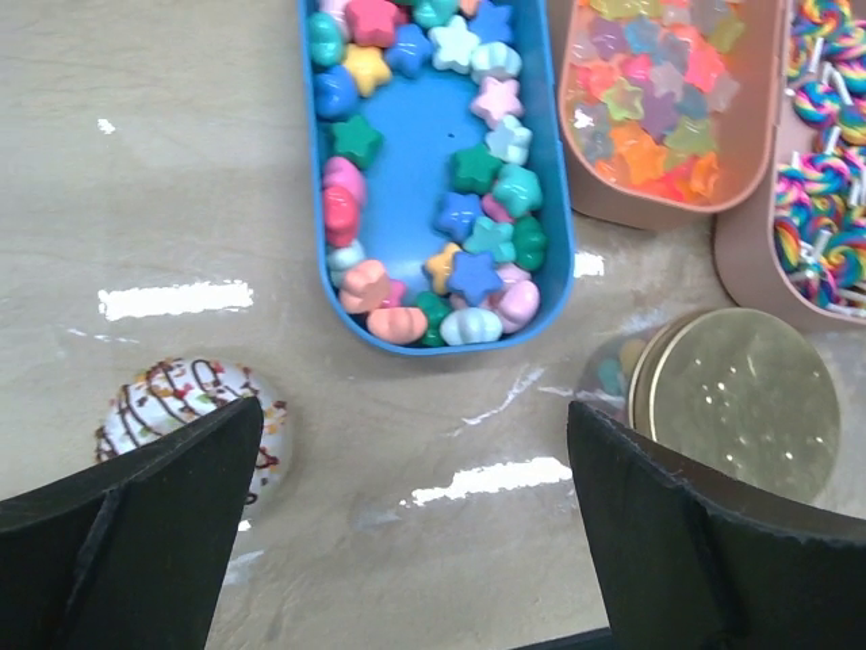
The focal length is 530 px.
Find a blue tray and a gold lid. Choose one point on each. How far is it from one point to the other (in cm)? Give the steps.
Blue tray: at (422, 115), depth: about 24.4 cm
Gold lid: at (732, 389), depth: about 19.3 cm
Offset in the image plane: about 16.7 cm
Depth offset = 24.4 - 19.3 = 5.1 cm
Distance = sqrt(offset in the image plane^2 + depth offset^2) = sqrt(16.7^2 + 5.1^2) = 17.5 cm
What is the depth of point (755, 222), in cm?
23.7
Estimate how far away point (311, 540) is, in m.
0.22
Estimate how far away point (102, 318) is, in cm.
21.6
